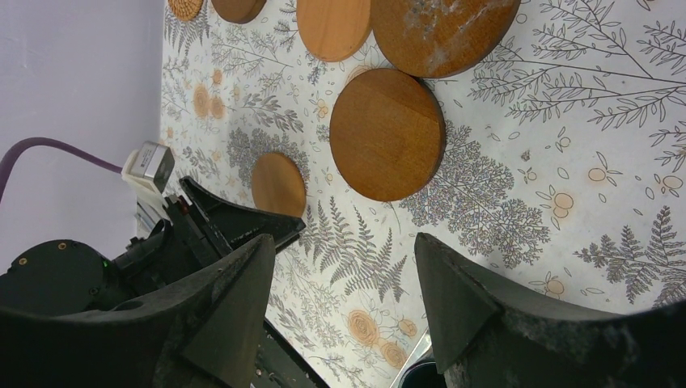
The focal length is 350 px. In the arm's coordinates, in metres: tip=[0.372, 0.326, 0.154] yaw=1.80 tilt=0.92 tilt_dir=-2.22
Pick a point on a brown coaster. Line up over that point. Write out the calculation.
Brown coaster: pixel (387, 116)
Spot straight below the gripper: (474, 189)
Offset right in the picture ≈ -0.070 m
Offset up in the picture ≈ 0.053 m
Picture right, in the arm's axes = (cos(yaw), sin(yaw)) = (cos(1.80), sin(1.80)) = (-0.227, 0.974)
Picture up, in the arm's axes = (-sin(yaw), cos(yaw)) = (-0.974, -0.227)
Move = offset right × picture right + offset up × picture up = -0.070 × (-0.227, 0.974) + 0.053 × (-0.974, -0.227) = (-0.036, -0.080) m
Target = tip + move = (0.372, 0.326) + (-0.036, -0.080) = (0.336, 0.246) m
Length of the move = √((-0.036)² + (-0.080)²) = 0.088 m
Lined up to begin with (within 0.02 m)? 0.088 ≥ 0.02, so no
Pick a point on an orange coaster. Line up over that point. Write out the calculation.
Orange coaster: pixel (334, 28)
Spot straight below the gripper: (474, 189)
Offset right in the picture ≈ -0.126 m
Offset up in the picture ≈ 0.129 m
Picture right, in the arm's axes = (cos(yaw), sin(yaw)) = (cos(1.80), sin(1.80)) = (-0.227, 0.974)
Picture up, in the arm's axes = (-sin(yaw), cos(yaw)) = (-0.974, -0.227)
Move = offset right × picture right + offset up × picture up = -0.126 × (-0.227, 0.974) + 0.129 × (-0.974, -0.227) = (-0.097, -0.152) m
Target = tip + move = (0.372, 0.326) + (-0.097, -0.152) = (0.275, 0.174) m
Length of the move = √((-0.097)² + (-0.152)²) = 0.180 m
Lined up to begin with (within 0.02 m)? 0.180 ≥ 0.02, so no
